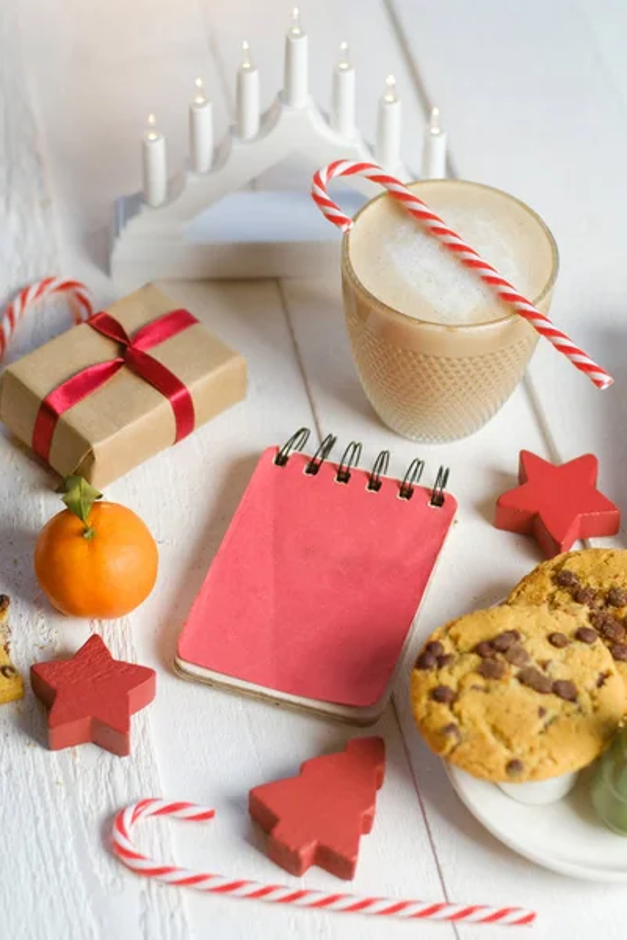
Width across the glass mug, please. Report lengths in cm. Digits only.
7.6

The pink notepad: how wide in cm? Digits only.
7.6

How long does the red and white candy cane at [282, 890] measure from end to end in cm? Digits only.
13.7

What's the grasp width for the chocolate chip cookie at [516, 693] in cm? Digits only.
6.9

